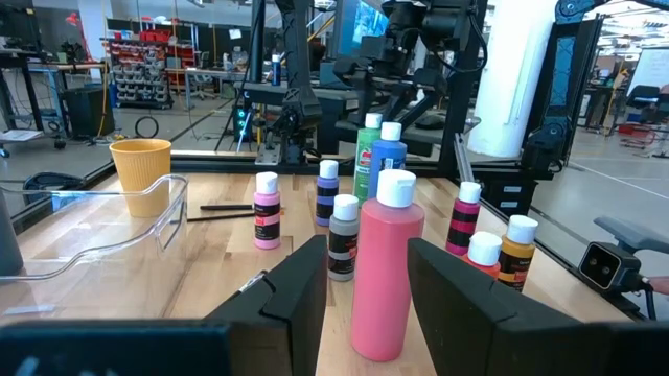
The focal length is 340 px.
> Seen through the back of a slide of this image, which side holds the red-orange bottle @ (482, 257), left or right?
Left.
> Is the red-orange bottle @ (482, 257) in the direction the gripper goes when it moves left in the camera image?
No.
